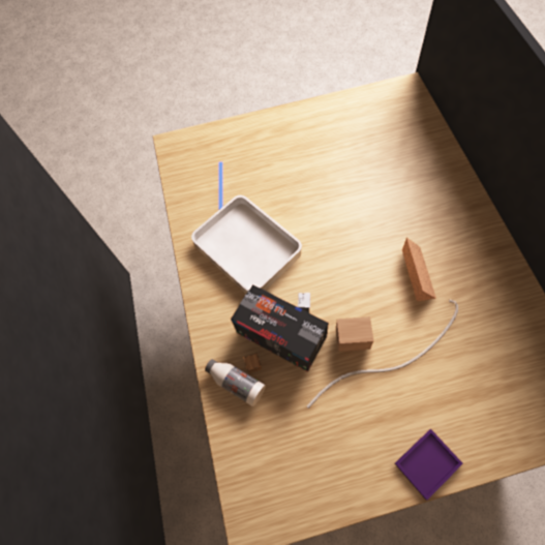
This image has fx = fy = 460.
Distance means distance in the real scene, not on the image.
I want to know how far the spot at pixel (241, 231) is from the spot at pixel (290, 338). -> About 13.7 inches.
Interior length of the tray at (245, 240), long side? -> About 8.6 inches.
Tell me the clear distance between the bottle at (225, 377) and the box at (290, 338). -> About 2.8 inches.
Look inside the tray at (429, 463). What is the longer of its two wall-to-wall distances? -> About 3.5 inches.
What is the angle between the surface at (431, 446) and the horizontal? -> About 1 degree.
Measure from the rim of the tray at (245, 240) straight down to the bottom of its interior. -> About 1.2 inches.
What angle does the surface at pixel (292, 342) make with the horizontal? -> About 0 degrees.
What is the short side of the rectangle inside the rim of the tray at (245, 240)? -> About 6.6 inches.
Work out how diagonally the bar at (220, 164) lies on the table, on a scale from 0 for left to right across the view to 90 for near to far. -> About 87 degrees.
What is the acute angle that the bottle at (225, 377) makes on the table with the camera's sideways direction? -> About 32 degrees.
